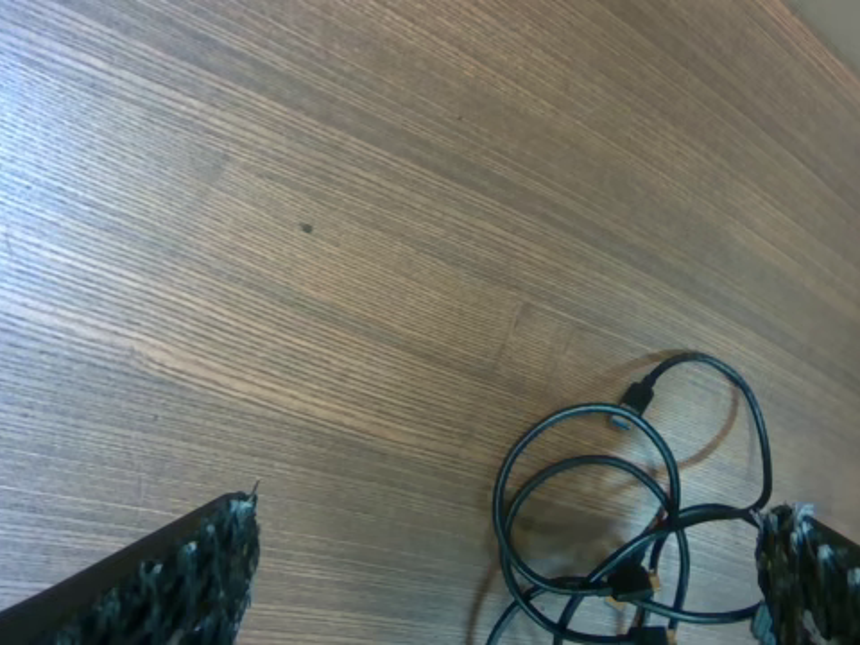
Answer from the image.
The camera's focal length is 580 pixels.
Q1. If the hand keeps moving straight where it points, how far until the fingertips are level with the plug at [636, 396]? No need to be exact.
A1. roughly 24 centimetres

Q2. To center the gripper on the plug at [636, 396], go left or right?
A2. right

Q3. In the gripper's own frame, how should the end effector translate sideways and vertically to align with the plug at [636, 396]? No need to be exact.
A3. 7 centimetres right, 13 centimetres down

